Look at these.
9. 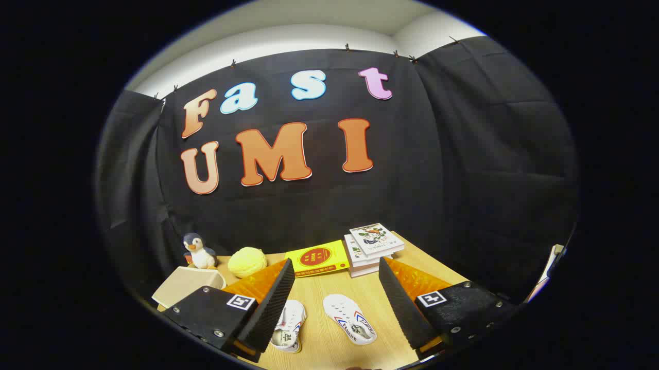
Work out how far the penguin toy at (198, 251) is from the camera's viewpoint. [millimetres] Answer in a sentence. The camera is 534mm from the penguin toy at (198, 251).
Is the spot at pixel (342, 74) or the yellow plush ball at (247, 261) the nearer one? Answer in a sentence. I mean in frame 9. The yellow plush ball at (247, 261) is nearer the lens.
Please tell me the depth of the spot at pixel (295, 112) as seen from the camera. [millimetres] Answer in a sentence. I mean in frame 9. The spot at pixel (295, 112) sits about 782mm away.
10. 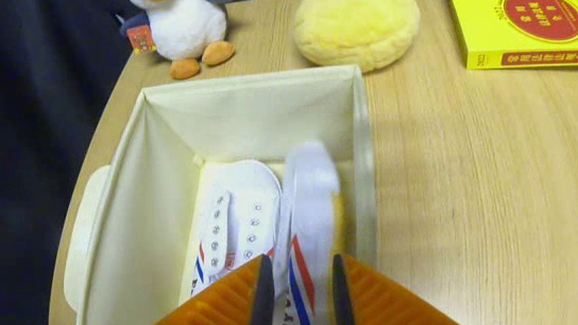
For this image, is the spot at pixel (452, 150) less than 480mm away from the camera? Yep.
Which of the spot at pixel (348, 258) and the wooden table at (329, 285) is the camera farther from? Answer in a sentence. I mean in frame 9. The more distant is the spot at pixel (348, 258).
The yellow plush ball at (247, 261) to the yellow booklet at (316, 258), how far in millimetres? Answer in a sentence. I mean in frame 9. It's about 276mm.
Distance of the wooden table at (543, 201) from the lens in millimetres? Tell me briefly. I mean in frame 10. About 208mm.
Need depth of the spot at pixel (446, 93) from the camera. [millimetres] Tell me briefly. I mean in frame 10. About 273mm.
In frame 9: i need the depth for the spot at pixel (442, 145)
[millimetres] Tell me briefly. 855mm or so.
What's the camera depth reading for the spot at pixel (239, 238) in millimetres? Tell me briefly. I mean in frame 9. Roughly 827mm from the viewpoint.
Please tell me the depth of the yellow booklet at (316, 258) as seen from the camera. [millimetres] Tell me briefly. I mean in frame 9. Roughly 615mm.
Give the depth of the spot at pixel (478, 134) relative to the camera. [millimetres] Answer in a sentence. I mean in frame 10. The spot at pixel (478, 134) sits about 248mm away.
